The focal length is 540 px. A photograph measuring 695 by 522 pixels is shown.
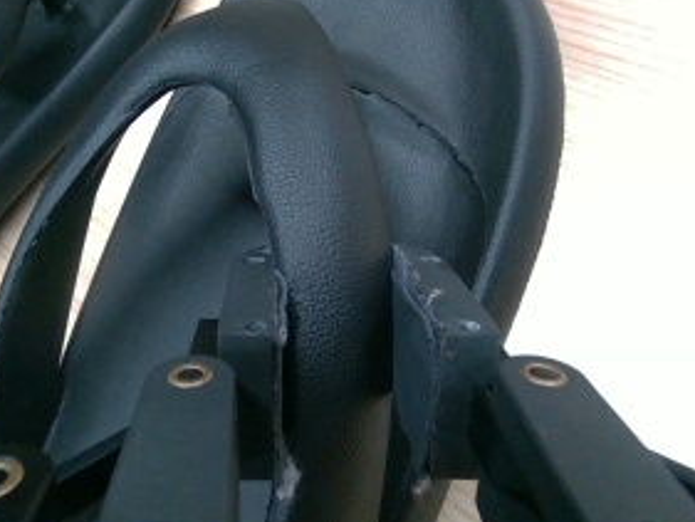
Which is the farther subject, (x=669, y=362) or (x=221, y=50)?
(x=669, y=362)

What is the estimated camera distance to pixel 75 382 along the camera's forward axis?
0.170 m

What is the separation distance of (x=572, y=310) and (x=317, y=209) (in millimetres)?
88

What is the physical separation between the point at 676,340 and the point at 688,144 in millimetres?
53

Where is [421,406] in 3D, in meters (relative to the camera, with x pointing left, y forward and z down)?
(-0.011, 0.082, 0.022)

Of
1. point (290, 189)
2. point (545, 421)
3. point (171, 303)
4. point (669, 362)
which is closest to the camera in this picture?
point (545, 421)

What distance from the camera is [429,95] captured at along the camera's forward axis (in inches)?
6.13

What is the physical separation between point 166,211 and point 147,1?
0.263 ft

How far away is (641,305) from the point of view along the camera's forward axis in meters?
0.146

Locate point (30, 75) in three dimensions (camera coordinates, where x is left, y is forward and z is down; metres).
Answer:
(0.113, 0.180, -0.066)

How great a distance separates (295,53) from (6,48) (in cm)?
11.3

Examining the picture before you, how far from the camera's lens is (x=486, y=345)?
0.248 ft

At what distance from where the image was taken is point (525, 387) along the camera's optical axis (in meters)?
0.070

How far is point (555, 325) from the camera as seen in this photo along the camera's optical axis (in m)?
0.148

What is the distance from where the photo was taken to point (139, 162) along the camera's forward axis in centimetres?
18.8

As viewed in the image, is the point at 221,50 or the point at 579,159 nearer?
the point at 221,50

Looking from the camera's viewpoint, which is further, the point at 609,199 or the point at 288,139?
the point at 609,199

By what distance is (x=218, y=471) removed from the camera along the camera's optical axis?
0.179 ft

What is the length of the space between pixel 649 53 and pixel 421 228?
0.086 meters

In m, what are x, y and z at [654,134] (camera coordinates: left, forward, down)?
(-0.083, 0.156, -0.035)

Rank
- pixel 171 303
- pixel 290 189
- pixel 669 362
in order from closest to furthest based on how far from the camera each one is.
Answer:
pixel 290 189, pixel 669 362, pixel 171 303

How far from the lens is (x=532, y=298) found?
15.1 cm
